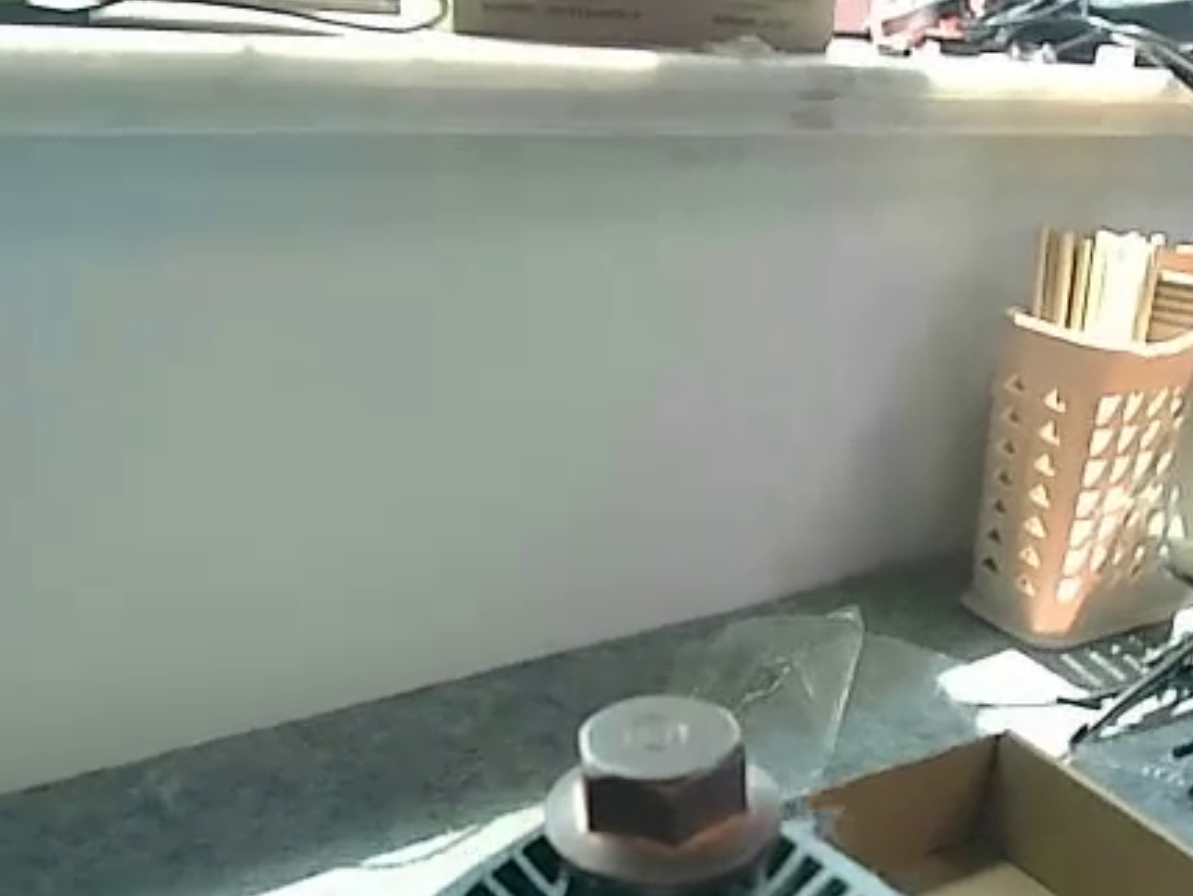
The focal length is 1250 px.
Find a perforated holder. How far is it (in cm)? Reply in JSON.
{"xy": [1085, 410], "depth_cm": 57.6}
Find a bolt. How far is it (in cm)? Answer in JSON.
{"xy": [679, 769], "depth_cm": 10.1}
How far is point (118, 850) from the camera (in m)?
0.451
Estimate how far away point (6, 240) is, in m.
0.403
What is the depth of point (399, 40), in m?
0.419
